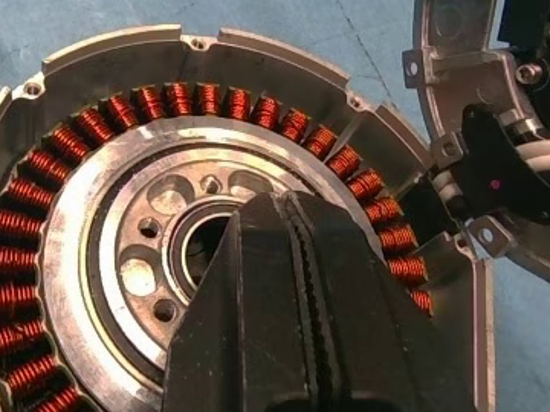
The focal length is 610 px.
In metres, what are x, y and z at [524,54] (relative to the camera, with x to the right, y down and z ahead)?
(0.044, -0.027, 0.108)

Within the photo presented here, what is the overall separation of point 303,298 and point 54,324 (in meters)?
0.05

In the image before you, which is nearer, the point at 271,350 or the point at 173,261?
the point at 271,350

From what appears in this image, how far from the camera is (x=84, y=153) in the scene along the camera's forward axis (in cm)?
10.6

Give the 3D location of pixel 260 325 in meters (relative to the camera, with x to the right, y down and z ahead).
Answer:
(-0.002, 0.013, 0.067)

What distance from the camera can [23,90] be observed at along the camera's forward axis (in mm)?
101

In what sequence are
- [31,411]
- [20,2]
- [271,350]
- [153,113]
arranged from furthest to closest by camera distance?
1. [20,2]
2. [153,113]
3. [31,411]
4. [271,350]

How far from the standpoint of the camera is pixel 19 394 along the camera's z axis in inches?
3.60

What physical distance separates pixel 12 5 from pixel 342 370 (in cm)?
13.5

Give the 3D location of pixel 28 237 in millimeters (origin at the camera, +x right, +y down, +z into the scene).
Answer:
(-41, 5, 98)

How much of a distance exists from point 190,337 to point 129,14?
0.392ft

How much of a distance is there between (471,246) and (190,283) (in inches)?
2.09

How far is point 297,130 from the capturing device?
0.394 feet

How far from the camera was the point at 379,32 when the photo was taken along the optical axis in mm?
194

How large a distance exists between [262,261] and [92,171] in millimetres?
44

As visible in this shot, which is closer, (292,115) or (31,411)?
(31,411)

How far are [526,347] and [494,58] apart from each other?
0.258 feet

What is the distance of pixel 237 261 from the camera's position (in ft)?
0.26

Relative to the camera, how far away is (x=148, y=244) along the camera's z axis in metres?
0.10

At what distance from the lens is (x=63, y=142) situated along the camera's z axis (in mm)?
105

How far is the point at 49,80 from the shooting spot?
104mm

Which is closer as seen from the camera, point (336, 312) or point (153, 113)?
point (336, 312)

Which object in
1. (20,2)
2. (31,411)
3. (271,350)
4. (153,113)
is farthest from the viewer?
(20,2)
